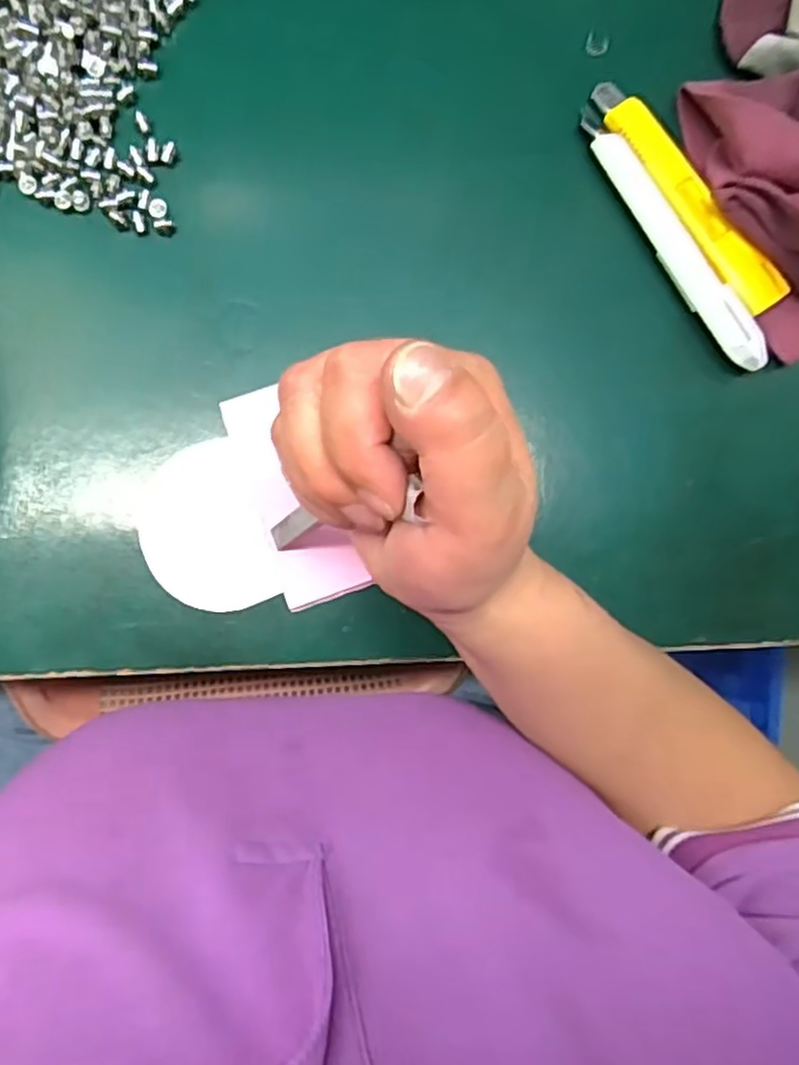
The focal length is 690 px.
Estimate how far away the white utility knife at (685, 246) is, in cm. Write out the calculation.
Opposite edges: (596, 86), (768, 365)
True span across the line of sight ≈ 14.8 cm
Span in pixels = √((768 - 596)² + (365 - 86)²) = 328 px
Distance = focal length × true span / span in pixels = 690 × 14.8 / 328 = 31.1 cm
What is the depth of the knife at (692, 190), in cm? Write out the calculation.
Opposite edges: (599, 85), (774, 305)
True span across the line of sight ≈ 12.8 cm
Span in pixels = √((774 - 599)² + (305 - 85)²) = 281 px
Distance = focal length × true span / span in pixels = 690 × 12.8 / 281 = 31.4 cm
